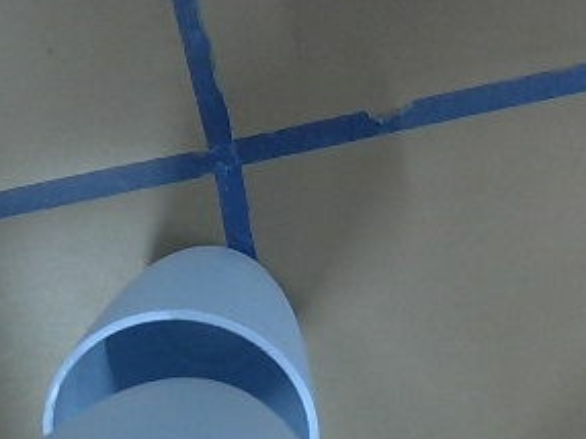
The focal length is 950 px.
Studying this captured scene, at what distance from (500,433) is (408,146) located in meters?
0.124

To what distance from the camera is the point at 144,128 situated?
349 mm

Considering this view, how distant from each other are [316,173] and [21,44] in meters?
0.113

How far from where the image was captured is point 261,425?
0.201 meters

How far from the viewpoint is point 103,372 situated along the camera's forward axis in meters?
0.303

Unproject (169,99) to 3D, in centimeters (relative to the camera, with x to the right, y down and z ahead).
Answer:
(-4.4, -4.2, 34.6)

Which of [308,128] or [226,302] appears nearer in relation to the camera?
[226,302]

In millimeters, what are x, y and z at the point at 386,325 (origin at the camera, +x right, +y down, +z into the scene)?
(36, 41, 368)

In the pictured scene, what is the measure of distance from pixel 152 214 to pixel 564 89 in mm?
155

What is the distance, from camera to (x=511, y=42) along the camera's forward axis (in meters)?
0.340

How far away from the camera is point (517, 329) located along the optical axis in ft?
1.207

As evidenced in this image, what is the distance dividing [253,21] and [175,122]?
0.147 feet

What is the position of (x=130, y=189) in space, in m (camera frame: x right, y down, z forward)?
(-0.060, -0.011, 0.355)

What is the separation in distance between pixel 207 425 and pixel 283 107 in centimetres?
18.5

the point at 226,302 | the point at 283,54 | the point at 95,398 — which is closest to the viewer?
the point at 226,302

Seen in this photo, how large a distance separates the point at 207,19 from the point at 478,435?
193 mm

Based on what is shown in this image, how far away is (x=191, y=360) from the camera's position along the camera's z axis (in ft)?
1.079

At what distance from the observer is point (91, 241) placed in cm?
35.9

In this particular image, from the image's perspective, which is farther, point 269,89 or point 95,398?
point 269,89

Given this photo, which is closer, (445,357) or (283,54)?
(283,54)

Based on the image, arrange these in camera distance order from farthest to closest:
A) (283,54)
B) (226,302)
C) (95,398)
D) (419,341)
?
1. (419,341)
2. (283,54)
3. (95,398)
4. (226,302)

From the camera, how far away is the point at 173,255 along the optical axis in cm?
34.4

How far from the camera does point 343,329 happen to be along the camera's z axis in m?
0.368
